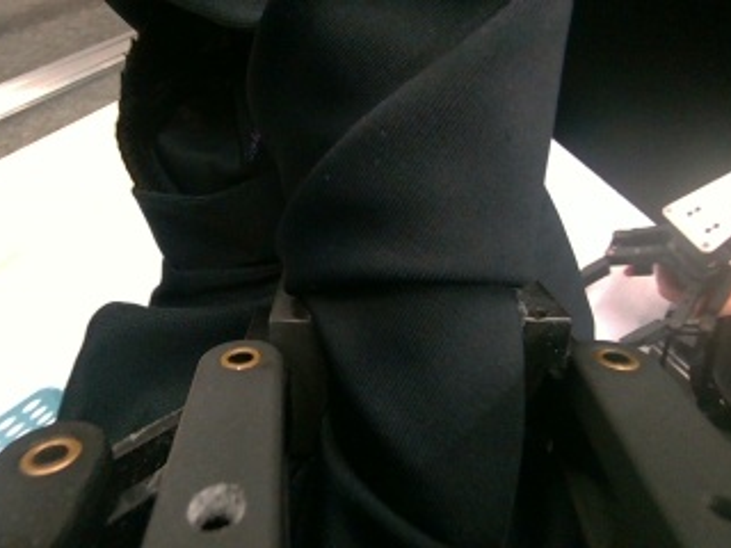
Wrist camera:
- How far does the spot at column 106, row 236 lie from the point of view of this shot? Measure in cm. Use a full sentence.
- From where the picture was taken, the spot at column 106, row 236 is about 41.9 cm away.
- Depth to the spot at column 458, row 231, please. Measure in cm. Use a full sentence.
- The range from the camera to the spot at column 458, row 231 is 7.1 cm.
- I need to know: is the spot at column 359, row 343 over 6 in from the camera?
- No.
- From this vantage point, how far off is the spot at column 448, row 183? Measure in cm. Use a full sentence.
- Relative to the camera, the spot at column 448, row 183 sits at a depth of 7.0 cm.
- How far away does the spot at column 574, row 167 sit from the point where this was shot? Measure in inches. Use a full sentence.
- Looking through the camera, the spot at column 574, row 167 is about 25.7 in away.
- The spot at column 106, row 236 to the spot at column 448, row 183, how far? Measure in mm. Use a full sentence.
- The actual distance between the spot at column 106, row 236 and the spot at column 448, row 183 is close to 422 mm.
